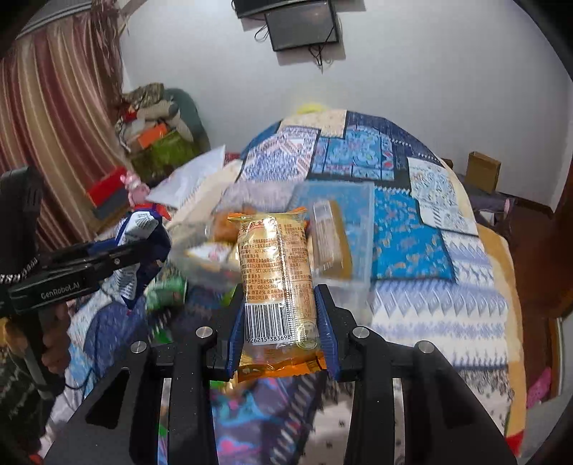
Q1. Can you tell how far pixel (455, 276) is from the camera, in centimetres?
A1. 20.6 centimetres.

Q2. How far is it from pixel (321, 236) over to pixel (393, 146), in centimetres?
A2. 40.6 centimetres.

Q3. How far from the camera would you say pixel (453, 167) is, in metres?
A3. 1.076 metres.

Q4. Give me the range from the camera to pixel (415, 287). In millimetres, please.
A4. 216 millimetres.

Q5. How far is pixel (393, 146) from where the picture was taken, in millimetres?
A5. 470 millimetres.

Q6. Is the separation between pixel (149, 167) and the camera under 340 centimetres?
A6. Yes.

